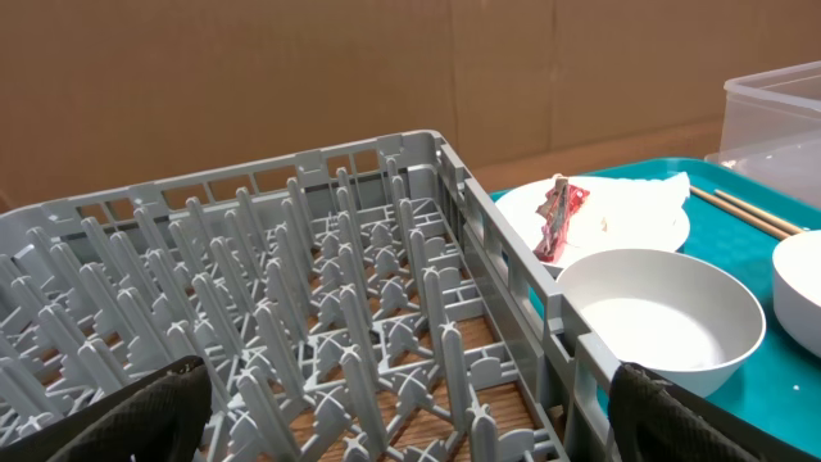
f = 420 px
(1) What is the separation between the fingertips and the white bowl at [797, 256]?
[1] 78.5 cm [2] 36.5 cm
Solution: 2
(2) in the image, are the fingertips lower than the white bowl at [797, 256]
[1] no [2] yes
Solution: 2
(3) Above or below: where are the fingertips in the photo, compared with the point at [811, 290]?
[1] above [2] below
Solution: 2
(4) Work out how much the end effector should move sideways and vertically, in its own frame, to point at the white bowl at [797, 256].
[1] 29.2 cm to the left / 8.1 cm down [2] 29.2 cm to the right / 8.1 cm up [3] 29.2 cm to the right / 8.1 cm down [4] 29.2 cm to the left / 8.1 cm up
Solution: 3
